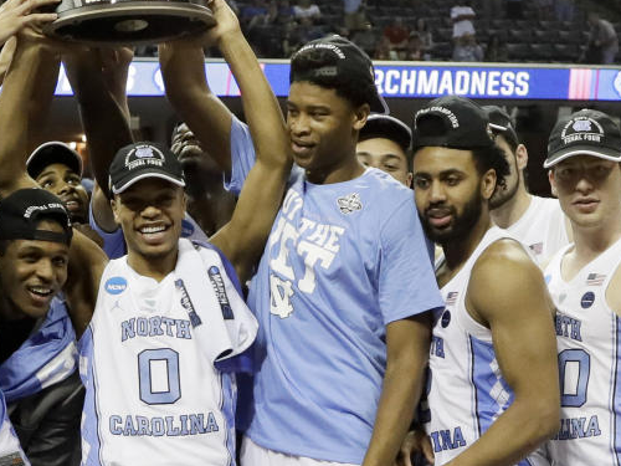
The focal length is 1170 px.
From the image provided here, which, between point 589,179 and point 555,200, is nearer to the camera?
point 589,179

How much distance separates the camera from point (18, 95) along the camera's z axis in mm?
3276

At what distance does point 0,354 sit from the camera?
349cm

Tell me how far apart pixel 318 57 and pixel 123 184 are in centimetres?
67

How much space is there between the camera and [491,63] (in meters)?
17.8

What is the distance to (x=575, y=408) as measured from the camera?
3322mm

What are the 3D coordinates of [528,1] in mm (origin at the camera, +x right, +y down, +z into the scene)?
(3873, -4128, 21130)

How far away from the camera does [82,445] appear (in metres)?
3.25

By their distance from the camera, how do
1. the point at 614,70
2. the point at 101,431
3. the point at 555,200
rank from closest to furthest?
the point at 101,431
the point at 555,200
the point at 614,70

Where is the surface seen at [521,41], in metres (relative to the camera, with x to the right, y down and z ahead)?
(3.44, -3.14, 19.43)

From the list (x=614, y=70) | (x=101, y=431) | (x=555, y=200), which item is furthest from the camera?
(x=614, y=70)

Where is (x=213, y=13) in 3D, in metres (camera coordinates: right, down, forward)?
(-0.29, -0.65, 3.41)

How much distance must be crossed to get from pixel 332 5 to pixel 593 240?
16.9 meters

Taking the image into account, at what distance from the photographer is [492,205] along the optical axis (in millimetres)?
4593

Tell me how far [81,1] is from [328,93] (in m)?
0.75

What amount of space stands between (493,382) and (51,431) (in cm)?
132

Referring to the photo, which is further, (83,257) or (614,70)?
(614,70)

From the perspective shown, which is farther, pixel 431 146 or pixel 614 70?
pixel 614 70

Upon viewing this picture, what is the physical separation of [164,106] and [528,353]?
46.5 ft

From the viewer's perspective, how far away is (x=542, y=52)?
1863 centimetres

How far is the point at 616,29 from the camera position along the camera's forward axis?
2134 centimetres

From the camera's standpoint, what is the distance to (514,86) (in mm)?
17834

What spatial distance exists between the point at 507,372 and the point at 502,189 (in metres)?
1.25
